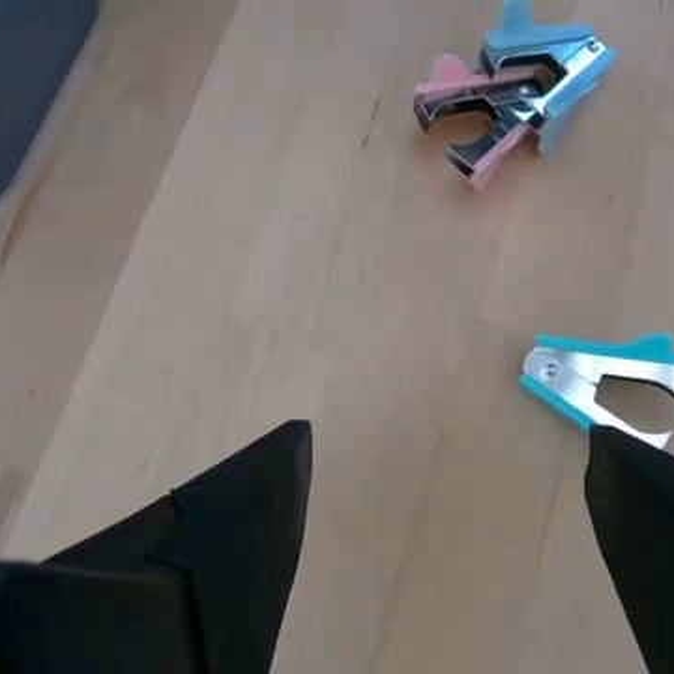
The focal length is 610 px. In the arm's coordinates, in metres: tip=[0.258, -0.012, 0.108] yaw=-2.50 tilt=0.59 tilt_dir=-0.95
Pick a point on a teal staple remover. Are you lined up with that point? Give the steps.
Teal staple remover: pixel (568, 364)
Where the gripper would land: (416, 469)
Error right in the picture: about 0.054 m
Error up in the picture: about 0.037 m
Picture right, in the arm's axes = (cos(yaw), sin(yaw)) = (cos(-2.50), sin(-2.50)) = (-0.801, -0.598)
Picture up, in the arm's axes = (-sin(yaw), cos(yaw)) = (0.598, -0.801)
Move = error right * picture right + error up * picture up = 0.054 * (-0.801, -0.598) + 0.037 * (0.598, -0.801) = (-0.021, -0.062) m
New position = tip + move = (0.258, -0.012) + (-0.021, -0.062) = (0.237, -0.074) m
Length of the move = sqrt((-0.021)^2 + (-0.062)^2) = 0.065 m
Lined up (within 0.02 m)? 0.065 >= 0.02, so no
